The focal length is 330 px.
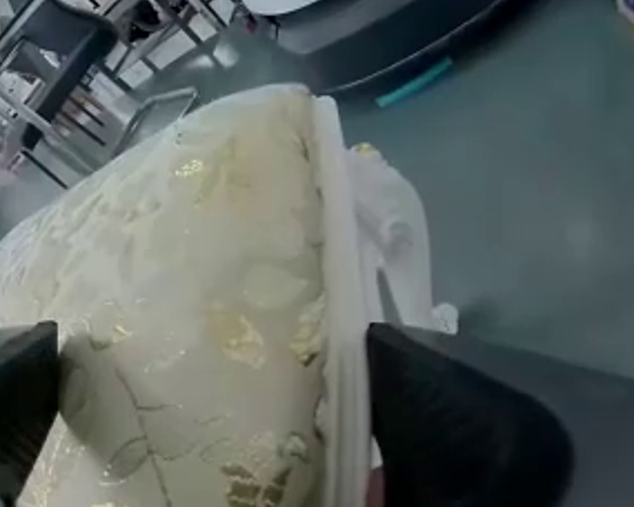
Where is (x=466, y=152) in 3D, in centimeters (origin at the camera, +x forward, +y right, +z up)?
(56.4, 25.9, 15.8)

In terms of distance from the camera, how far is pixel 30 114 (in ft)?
2.033

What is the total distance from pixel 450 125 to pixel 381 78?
0.162 m

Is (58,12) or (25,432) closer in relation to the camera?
(25,432)

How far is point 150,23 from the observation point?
1345 mm

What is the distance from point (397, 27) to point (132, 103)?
63.31 inches

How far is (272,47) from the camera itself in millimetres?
1016

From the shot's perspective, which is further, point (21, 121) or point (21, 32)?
point (21, 121)

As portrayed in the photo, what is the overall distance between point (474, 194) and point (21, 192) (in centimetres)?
342.1

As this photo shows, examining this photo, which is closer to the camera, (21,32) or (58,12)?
(21,32)

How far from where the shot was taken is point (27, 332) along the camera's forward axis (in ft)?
0.195

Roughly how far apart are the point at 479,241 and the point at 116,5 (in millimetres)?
1774

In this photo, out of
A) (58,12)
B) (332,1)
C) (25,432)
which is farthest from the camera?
(58,12)

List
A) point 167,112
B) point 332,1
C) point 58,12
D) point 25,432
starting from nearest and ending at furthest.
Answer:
point 25,432, point 332,1, point 58,12, point 167,112

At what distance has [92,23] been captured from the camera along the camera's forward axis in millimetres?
687

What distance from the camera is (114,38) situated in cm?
75.7

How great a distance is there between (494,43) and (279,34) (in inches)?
17.79

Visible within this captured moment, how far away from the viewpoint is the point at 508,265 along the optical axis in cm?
46.9

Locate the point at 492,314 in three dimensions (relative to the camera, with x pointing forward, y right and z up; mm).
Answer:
(457, 230, -85)

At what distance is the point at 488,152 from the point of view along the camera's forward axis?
545mm

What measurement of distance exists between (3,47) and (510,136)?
1.153 metres

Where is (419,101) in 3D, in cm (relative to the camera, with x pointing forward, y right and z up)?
(64.6, 21.8, 29.1)

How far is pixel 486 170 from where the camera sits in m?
0.536
